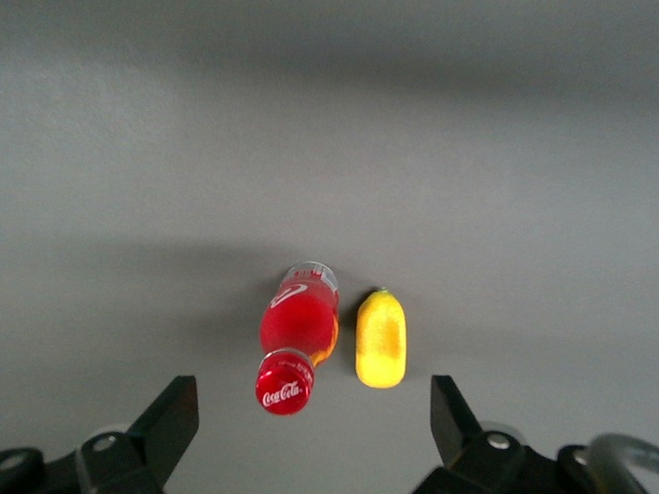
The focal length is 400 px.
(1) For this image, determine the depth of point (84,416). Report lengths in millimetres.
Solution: 384
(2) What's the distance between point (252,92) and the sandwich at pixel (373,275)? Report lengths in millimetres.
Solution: Sandwich not found
